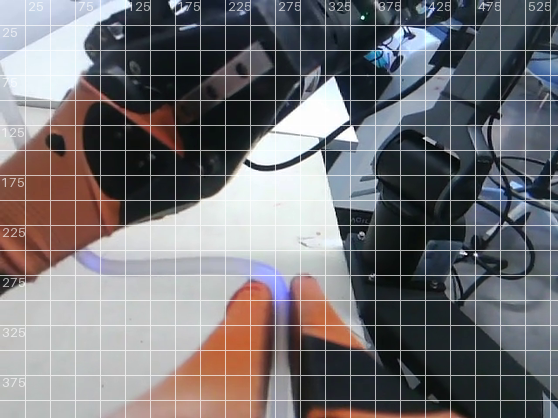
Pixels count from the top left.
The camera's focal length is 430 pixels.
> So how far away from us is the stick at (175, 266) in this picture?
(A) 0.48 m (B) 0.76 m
A
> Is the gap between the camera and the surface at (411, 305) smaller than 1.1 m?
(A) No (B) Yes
B
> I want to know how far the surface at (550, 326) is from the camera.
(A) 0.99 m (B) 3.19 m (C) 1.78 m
C
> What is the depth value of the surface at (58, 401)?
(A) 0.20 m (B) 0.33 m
B
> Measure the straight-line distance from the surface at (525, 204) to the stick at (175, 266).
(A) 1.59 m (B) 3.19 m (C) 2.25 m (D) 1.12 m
C
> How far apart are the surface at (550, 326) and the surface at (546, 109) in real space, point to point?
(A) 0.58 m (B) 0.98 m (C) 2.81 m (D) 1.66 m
C
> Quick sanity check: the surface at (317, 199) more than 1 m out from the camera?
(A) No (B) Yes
A
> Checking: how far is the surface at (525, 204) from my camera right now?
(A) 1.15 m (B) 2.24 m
B
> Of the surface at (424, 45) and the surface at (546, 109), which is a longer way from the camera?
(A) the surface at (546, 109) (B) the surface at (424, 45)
A
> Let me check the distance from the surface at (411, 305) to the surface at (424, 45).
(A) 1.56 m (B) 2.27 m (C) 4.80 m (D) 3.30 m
A
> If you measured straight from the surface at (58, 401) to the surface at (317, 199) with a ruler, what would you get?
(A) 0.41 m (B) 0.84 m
A
